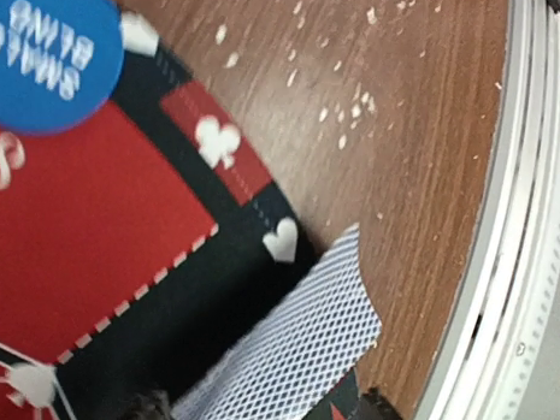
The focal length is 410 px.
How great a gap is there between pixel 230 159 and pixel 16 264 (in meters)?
0.07

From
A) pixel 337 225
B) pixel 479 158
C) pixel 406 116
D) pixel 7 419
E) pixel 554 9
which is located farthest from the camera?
pixel 554 9

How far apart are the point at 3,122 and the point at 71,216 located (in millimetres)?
33

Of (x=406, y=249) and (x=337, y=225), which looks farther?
(x=406, y=249)

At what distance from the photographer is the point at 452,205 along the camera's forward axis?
194 mm

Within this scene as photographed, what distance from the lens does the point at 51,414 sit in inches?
3.85

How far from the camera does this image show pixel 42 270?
0.322 ft

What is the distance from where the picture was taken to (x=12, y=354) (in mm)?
93

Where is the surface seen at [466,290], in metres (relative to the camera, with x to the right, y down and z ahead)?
(0.105, 0.045, 0.208)

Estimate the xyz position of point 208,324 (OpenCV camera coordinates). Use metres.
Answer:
(-0.023, 0.037, 0.125)

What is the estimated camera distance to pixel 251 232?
132mm

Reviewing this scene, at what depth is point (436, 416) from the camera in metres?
0.20

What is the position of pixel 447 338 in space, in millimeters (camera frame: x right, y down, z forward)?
(92, 70, 202)

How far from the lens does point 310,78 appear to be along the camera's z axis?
0.478ft

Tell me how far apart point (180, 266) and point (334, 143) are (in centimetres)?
7.4

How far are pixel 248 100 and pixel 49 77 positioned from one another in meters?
0.07

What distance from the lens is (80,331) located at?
104mm

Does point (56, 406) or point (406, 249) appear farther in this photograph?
point (406, 249)

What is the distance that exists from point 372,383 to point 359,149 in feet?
0.34

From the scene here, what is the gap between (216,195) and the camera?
0.12m

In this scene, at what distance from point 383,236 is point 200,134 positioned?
0.09 m

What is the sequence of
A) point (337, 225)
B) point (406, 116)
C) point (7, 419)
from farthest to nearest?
point (406, 116) > point (337, 225) > point (7, 419)
